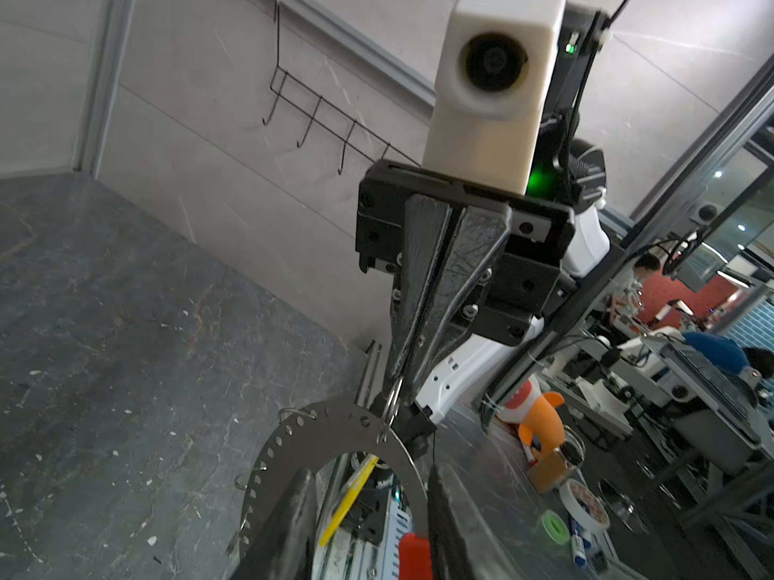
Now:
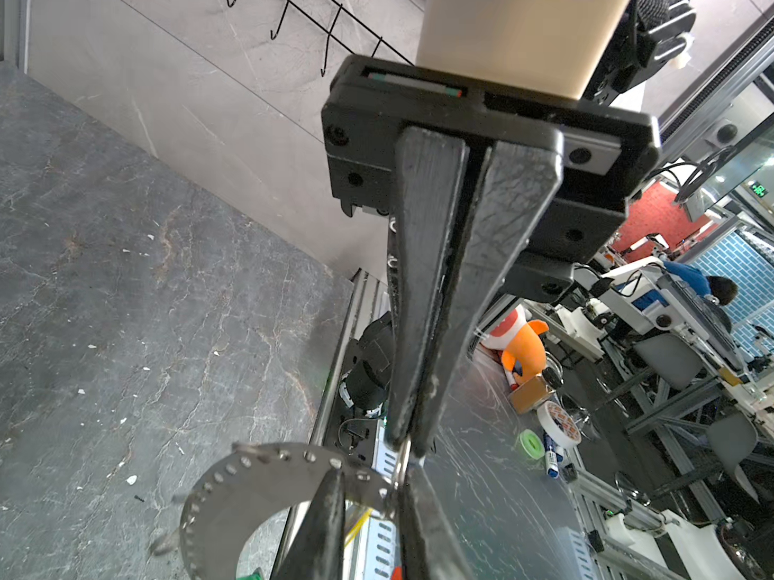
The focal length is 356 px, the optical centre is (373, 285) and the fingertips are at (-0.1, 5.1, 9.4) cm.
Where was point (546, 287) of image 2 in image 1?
[511, 330]
